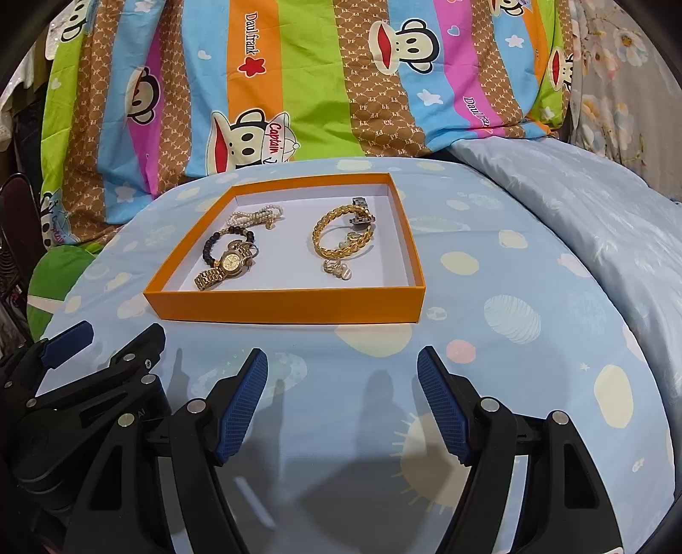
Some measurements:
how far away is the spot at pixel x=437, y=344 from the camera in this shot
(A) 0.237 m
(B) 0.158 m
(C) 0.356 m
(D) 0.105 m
(B)
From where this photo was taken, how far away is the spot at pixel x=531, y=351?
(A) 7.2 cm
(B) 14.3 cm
(B)
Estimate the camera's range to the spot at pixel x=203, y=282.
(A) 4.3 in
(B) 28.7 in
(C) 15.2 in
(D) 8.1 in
(D)
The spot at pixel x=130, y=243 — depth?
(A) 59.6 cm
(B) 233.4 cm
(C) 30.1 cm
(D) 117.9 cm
(C)
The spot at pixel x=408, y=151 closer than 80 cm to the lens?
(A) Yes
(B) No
(A)
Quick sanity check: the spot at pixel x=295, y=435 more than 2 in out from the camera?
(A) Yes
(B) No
(A)
